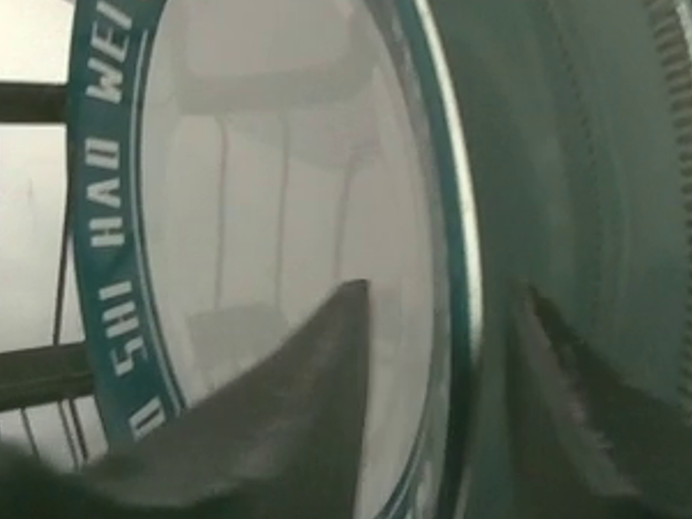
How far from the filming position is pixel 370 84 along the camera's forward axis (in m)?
0.173

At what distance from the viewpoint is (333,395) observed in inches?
3.95

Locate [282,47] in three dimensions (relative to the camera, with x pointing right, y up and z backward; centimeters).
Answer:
(-1.4, 4.8, -20.2)

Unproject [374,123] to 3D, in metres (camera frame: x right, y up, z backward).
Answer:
(0.006, 0.027, -0.174)

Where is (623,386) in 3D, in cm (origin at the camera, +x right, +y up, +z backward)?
(3.0, -1.4, -9.7)

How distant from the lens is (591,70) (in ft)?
0.489

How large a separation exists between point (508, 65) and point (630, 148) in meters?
0.032

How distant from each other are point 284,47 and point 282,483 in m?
0.143

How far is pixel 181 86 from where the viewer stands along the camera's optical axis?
0.815 ft

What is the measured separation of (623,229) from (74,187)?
194 millimetres

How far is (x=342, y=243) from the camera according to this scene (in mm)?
193

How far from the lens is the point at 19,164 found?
1.949ft

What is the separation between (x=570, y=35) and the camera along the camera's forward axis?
152mm

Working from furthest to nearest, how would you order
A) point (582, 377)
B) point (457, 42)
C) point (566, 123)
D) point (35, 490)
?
point (457, 42)
point (566, 123)
point (582, 377)
point (35, 490)

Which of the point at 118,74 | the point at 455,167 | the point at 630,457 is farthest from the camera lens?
the point at 118,74

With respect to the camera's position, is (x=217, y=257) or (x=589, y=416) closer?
(x=589, y=416)

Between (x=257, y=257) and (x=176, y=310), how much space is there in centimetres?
5.2

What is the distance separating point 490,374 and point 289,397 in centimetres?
6.1

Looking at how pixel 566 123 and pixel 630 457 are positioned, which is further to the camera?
pixel 566 123

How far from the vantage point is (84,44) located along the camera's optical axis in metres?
0.280

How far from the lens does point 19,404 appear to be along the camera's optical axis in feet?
1.532

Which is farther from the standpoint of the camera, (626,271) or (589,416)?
(626,271)

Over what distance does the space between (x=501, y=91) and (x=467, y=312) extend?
5.4cm
